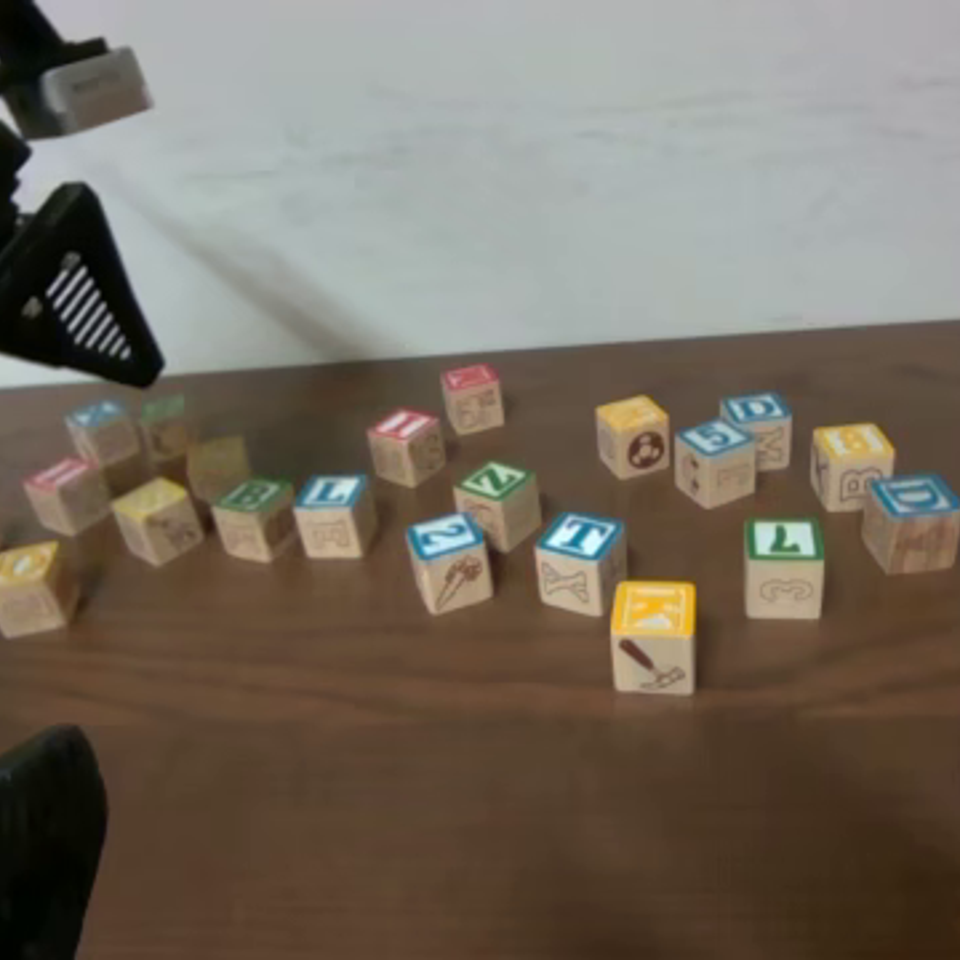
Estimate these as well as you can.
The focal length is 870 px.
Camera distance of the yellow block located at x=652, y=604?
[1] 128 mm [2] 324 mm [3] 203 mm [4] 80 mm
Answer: [2]
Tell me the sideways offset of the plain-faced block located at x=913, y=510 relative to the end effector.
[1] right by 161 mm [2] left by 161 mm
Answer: [1]
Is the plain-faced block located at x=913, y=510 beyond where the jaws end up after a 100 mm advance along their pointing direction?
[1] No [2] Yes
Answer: [2]
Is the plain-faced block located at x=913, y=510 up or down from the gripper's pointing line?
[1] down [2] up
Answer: [1]
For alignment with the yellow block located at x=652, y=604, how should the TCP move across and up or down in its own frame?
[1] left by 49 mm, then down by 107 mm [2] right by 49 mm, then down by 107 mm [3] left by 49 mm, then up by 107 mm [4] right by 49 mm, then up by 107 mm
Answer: [2]
